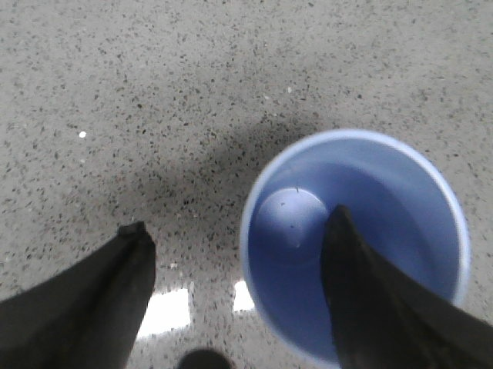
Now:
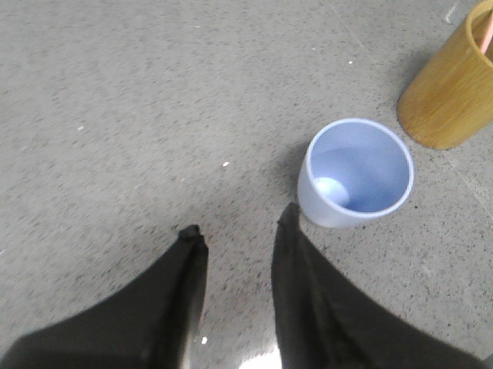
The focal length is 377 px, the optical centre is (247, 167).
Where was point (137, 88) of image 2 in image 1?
out of view
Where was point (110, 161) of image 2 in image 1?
[259, 38]
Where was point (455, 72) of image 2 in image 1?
out of view
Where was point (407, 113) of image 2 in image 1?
out of view
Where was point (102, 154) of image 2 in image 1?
[250, 24]
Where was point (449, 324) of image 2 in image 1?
out of view
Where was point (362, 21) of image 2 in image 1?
out of view
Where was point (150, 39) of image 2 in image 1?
out of view
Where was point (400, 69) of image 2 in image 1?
out of view
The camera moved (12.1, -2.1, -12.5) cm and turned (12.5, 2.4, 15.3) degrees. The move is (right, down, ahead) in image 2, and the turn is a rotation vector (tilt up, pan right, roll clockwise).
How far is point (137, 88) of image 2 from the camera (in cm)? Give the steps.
Same point in image 1: out of view, so can't triangulate
Depth by eye ~ 41.3 cm
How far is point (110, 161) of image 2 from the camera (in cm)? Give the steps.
Same point in image 1: (259, 38)
Lens distortion: small
With the camera's turn undone = (259, 38) rotated by (-12.5, -2.4, -15.3) degrees = (221, 127)
Disparity in x = 221 - 110 = 111 px
Pixels from centre = 221 - 247 = -26 px
Depth = (focal length * move right - pixels from centre * move ahead) / disparity = (377 * 12.1 - (-26) * (-12.5)) / 111 = (4561.7 - 325) / 111 = 4236.7 / 111 = 38.2 cm
